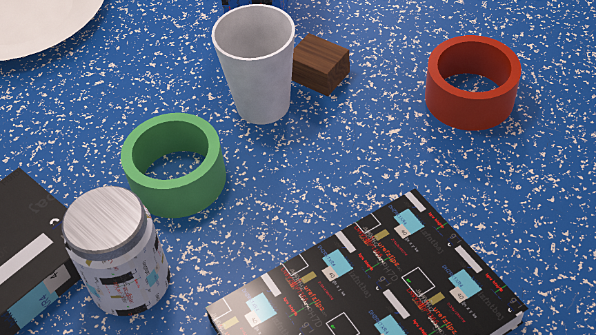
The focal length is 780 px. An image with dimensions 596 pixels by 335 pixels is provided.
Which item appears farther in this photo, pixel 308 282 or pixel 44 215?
pixel 44 215

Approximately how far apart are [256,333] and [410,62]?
1.261 feet

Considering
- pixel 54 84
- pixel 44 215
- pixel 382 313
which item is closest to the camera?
pixel 382 313

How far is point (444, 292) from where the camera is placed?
67.0 cm

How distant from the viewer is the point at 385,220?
0.721m

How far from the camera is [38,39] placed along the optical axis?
0.940 meters

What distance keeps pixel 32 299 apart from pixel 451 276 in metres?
0.372

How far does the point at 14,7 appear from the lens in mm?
985

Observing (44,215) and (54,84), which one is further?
(54,84)

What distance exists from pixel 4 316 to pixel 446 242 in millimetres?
395

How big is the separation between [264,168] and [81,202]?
0.212 meters

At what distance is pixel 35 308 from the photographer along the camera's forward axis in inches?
27.63

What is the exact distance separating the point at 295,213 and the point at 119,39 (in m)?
0.343

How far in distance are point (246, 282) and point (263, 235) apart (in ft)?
0.178

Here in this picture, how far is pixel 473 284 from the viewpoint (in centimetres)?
67.4

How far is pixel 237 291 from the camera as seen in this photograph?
2.241 ft

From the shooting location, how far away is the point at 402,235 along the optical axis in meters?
0.710

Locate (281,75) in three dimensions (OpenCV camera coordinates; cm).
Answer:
(-1.7, -9.3, 78.5)

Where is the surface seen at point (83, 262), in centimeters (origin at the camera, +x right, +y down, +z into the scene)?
(-17.6, 7.8, 63.7)

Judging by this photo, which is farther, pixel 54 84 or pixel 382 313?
pixel 54 84

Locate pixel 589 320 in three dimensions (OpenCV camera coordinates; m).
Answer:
(0.253, 0.133, 0.674)

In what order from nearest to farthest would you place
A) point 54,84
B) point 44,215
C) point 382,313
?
point 382,313
point 44,215
point 54,84

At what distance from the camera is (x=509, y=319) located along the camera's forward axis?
2.135ft
